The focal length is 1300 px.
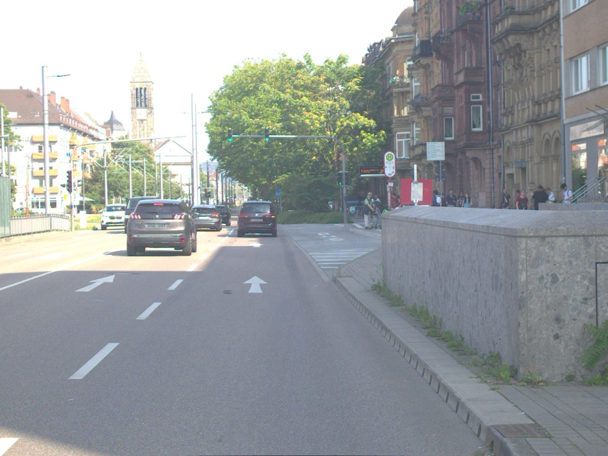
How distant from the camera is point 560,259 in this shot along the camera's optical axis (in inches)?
396

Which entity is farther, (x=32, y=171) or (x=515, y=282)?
(x=32, y=171)

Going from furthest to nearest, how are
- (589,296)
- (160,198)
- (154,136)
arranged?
1. (154,136)
2. (160,198)
3. (589,296)

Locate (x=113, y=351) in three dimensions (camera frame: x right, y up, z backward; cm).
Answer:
(-200, -128, -1364)

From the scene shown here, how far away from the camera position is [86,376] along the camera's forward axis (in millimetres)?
11509

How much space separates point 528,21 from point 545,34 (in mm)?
1020

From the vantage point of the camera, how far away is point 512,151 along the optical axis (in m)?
70.3

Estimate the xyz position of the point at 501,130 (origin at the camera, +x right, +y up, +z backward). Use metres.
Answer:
(11.01, 5.37, -72.64)

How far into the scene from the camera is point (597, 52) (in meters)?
52.7

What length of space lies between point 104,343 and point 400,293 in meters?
6.49

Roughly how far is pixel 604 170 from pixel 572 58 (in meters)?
7.24

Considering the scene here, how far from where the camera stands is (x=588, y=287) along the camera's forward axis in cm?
1009

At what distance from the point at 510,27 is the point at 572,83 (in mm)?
8419

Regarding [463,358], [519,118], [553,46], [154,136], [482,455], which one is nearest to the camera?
[482,455]

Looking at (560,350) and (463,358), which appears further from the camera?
(463,358)

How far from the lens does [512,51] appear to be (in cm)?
6421

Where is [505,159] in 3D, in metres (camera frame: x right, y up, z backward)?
(11.16, 3.78, -72.34)

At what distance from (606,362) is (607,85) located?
4247 cm

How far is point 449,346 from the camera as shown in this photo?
1309 centimetres

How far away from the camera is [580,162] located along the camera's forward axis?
2188 inches

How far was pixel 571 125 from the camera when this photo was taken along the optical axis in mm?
56769

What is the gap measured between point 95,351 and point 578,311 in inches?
221

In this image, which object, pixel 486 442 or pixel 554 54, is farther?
pixel 554 54
